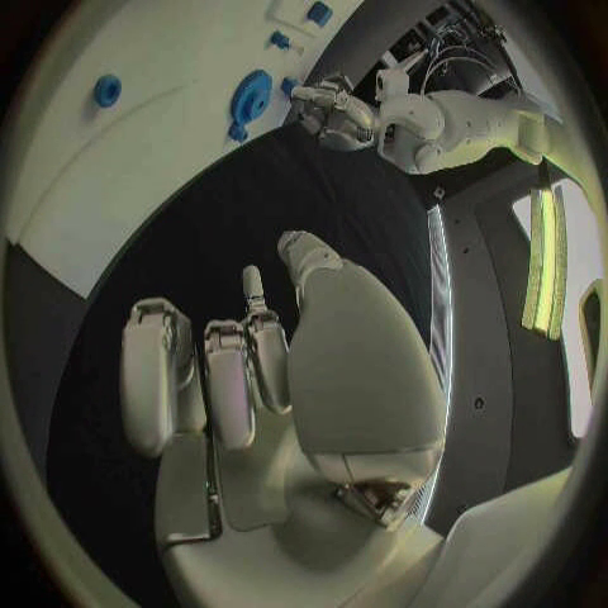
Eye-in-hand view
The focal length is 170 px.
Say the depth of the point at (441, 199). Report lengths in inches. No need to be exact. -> roughly 78 inches
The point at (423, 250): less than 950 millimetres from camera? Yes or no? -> no
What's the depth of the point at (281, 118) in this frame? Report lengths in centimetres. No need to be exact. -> roughly 27 centimetres
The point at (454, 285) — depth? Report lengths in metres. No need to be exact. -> roughly 1.37 metres
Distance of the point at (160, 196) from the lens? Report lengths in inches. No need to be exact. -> roughly 6 inches
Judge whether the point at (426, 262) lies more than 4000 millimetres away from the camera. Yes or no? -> no
